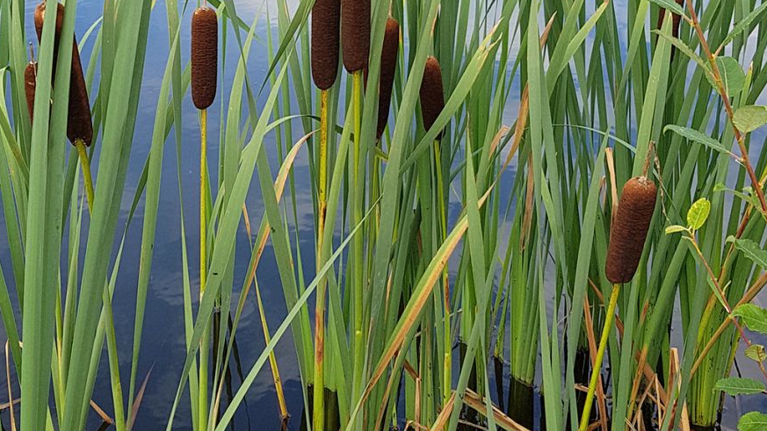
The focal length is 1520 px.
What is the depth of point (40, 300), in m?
1.456
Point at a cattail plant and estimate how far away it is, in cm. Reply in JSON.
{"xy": [358, 63], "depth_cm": 159.9}
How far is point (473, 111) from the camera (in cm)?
206.0
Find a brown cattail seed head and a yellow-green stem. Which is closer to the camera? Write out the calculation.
Brown cattail seed head: at (75, 78), depth ≈ 153.3 cm
Yellow-green stem: at (357, 336), depth ≈ 178.4 cm
Compare the depths: 153.3 < 178.4
Answer: brown cattail seed head
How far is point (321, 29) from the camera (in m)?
1.621
